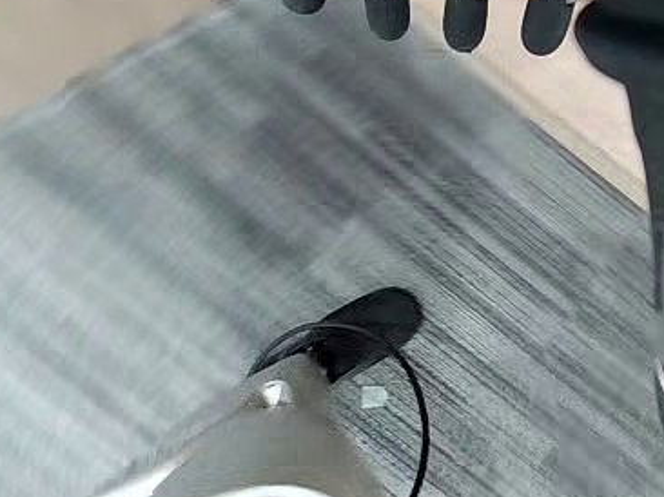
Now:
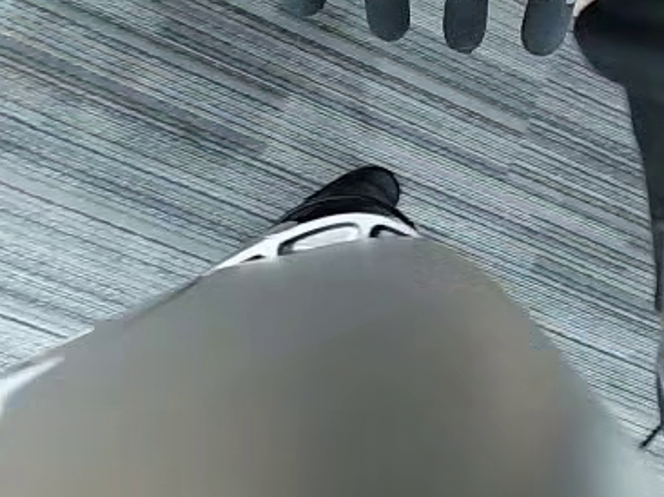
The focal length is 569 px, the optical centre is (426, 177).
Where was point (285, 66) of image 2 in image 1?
[355, 188]
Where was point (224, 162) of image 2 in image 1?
[268, 267]
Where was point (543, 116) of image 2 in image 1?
[596, 304]
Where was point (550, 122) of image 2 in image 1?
[602, 311]
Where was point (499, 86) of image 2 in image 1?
[559, 261]
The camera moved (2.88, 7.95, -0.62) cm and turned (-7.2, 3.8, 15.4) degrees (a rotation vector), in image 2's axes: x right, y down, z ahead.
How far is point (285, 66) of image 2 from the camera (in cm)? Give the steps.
Match in image 1: (355, 188)
Lens distortion: small
With the camera's turn undone = (355, 188) rotated by (7.2, -3.8, -15.4) degrees = (312, 141)
Shift in y = 141 - 66 = 75 px
Pixels from centre = 141 - 177 = -36 px
Depth = (focal length × move down - pixels from centre × move ahead) / shift = (569 × 7.95 - (-36) × (-0.62)) / 75 = (4523.55 - 22.32) / 75 = 4501.23 / 75 = 60.0 cm
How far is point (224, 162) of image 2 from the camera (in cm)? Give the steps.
Match in image 1: (268, 267)
Lens distortion: small
With the camera's turn undone = (268, 267) rotated by (7.2, -3.8, -15.4) degrees = (250, 240)
Shift in y = 240 - 162 = 78 px
Pixels from centre = 240 - 177 = 63 px
Depth = (focal length × move down - pixels from centre × move ahead) / shift = (569 × 7.95 - 63 × (-0.62)) / 78 = (4523.55 - (-39.06)) / 78 = 4562.61 / 78 = 58.5 cm
